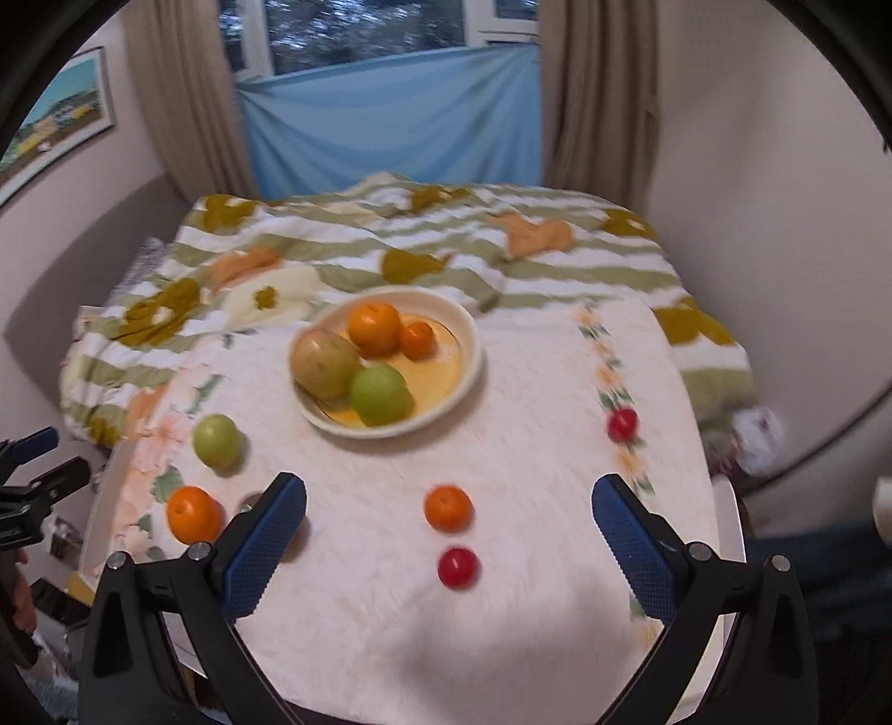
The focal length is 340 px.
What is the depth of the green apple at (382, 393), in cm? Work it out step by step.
Actual span ≈ 5.2 cm
Edges: (351, 404), (406, 386)
Apparent span = √((406 - 351)² + (404 - 386)²) = 58 px
Distance = focal length · actual span / apparent span = 340 · 5.2 / 58 = 30.5 cm
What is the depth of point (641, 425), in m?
0.30
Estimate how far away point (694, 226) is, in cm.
79.2
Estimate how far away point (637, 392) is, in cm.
32.0
